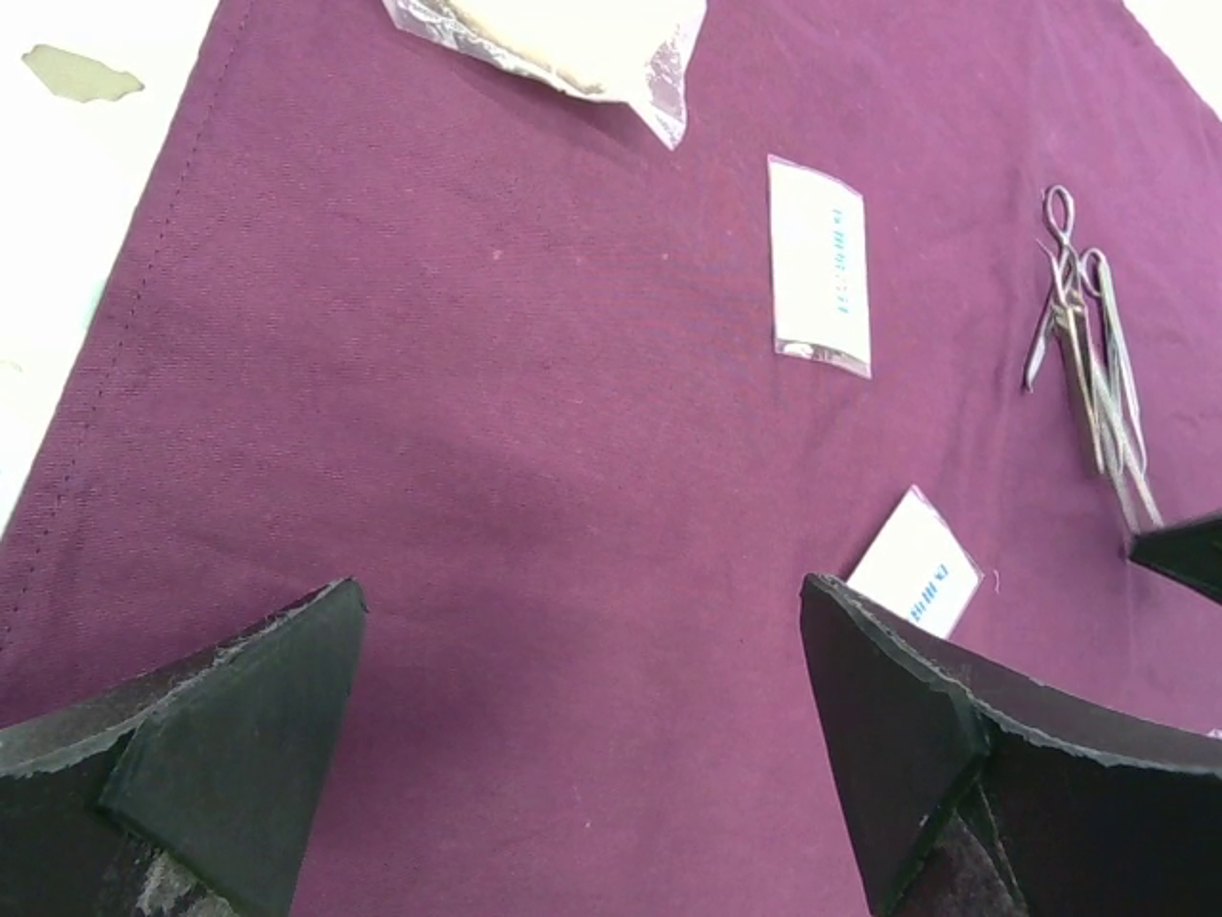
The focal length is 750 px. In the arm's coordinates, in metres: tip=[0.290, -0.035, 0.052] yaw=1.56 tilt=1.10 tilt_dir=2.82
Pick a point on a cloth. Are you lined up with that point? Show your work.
Cloth: pixel (430, 339)
Spot straight below the gripper: (499, 588)
Gap right in the image ≈ -0.021 m
Gap up in the image ≈ 0.059 m
Image right, in the arm's axes = (cos(yaw), sin(yaw)) = (cos(1.56), sin(1.56)) = (0.011, 1.000)
Image up, in the arm's axes = (-sin(yaw), cos(yaw)) = (-1.000, 0.011)
Move = gap right * image right + gap up * image up = -0.021 * (0.011, 1.000) + 0.059 * (-1.000, 0.011) = (-0.059, -0.020) m
New position = tip + move = (0.290, -0.035) + (-0.059, -0.020) = (0.231, -0.055) m
Length of the move = sqrt((-0.059)^2 + (-0.020)^2) = 0.062 m
Lined up (within 0.02 m)? 0.062 >= 0.02, so no
